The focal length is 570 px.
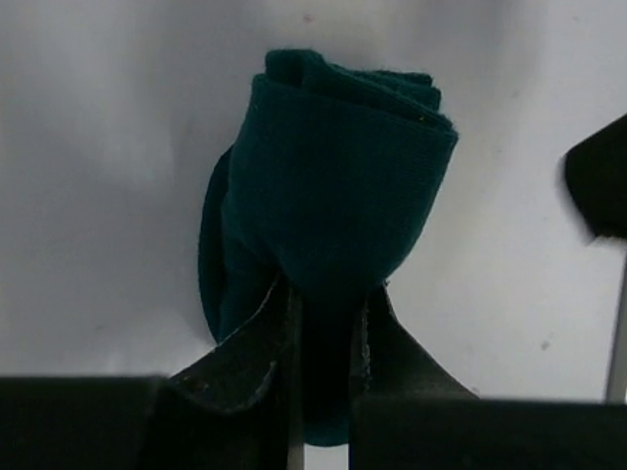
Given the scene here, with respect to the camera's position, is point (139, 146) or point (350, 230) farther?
point (139, 146)

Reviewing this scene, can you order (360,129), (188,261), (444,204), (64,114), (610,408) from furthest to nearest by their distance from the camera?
(444,204) → (188,261) → (64,114) → (360,129) → (610,408)

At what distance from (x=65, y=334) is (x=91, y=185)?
3.7 cm

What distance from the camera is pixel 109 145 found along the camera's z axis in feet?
0.453

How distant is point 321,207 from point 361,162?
12 mm

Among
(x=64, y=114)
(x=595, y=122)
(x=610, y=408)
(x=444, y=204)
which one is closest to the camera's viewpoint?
(x=610, y=408)

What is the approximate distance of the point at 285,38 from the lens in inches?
5.93

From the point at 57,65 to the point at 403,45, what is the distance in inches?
3.70

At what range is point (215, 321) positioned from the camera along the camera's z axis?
15.3 cm

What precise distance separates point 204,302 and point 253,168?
49mm

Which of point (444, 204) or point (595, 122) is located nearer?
point (444, 204)

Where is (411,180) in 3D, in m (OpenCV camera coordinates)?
(0.021, -0.012, 0.118)

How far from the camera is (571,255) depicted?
22.2cm

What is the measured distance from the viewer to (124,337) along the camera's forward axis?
15.1cm

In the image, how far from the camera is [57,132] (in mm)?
133

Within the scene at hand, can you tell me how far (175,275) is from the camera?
0.153 meters

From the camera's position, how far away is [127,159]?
5.54 inches

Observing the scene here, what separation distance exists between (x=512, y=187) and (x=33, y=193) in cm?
15.0

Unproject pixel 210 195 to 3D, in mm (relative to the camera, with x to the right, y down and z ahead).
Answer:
(-26, -10, 148)

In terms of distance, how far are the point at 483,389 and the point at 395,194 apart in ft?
0.424

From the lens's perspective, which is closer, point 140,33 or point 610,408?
point 610,408

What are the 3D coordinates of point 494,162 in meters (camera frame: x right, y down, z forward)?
(0.063, -0.025, 0.193)

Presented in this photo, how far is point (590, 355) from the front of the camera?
0.794 ft
